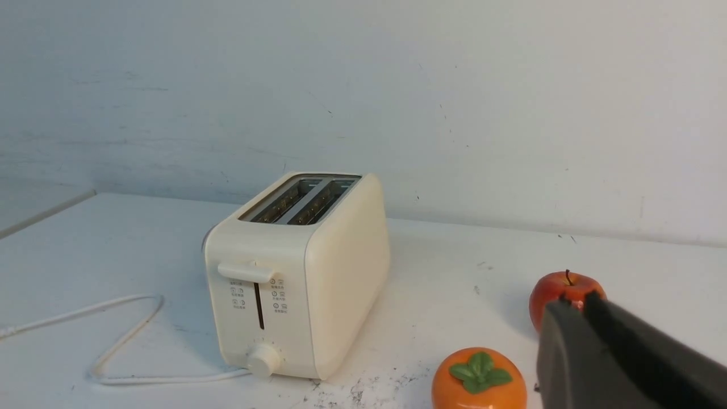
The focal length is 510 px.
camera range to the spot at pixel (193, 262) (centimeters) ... 66.3
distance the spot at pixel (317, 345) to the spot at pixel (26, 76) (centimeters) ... 76.2
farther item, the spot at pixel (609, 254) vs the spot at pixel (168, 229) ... spot at pixel (168, 229)
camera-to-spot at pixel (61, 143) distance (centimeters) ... 90.7
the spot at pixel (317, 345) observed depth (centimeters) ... 42.2
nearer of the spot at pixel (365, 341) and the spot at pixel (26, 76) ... spot at pixel (365, 341)
